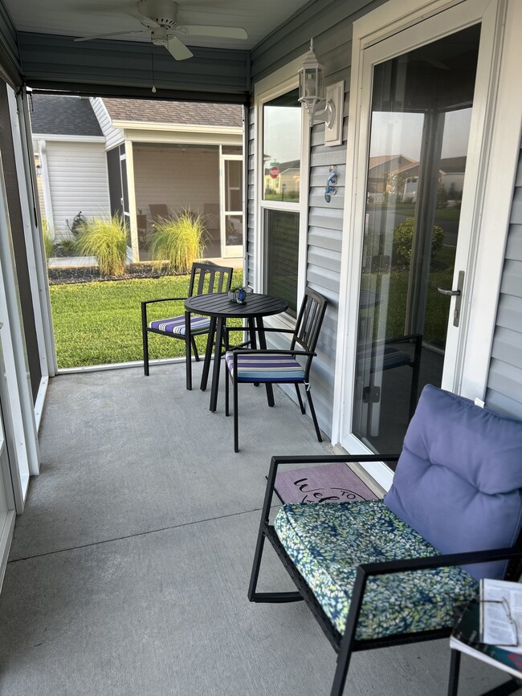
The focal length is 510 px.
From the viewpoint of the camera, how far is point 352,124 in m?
2.65

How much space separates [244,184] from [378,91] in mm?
2200

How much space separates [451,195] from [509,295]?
492 mm

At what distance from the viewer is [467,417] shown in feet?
5.41

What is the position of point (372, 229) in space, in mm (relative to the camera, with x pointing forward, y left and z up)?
(2625, -571, 611)

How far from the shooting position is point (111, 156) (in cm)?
991

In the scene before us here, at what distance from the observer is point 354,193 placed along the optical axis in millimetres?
2697

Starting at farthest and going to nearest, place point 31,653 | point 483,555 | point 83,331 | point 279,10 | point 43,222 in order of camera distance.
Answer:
point 43,222, point 83,331, point 279,10, point 31,653, point 483,555

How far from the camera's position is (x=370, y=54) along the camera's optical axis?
2467 mm

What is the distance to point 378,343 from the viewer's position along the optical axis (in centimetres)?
268

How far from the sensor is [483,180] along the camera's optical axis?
1.79 m

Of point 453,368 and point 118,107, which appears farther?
point 118,107

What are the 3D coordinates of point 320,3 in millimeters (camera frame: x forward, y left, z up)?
(2957, -342, 1994)

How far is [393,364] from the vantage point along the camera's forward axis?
2568 millimetres

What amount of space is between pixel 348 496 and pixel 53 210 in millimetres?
9268

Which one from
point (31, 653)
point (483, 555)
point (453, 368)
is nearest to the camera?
point (483, 555)

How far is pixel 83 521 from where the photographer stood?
7.94ft

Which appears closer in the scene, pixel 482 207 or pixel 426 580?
pixel 426 580

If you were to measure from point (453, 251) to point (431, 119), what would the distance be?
0.57 m

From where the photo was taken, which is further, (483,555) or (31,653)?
(31,653)

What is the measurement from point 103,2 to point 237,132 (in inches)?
235

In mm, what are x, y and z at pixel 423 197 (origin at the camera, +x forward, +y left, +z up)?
(2164, -689, 639)

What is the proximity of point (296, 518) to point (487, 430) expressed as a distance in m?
0.67
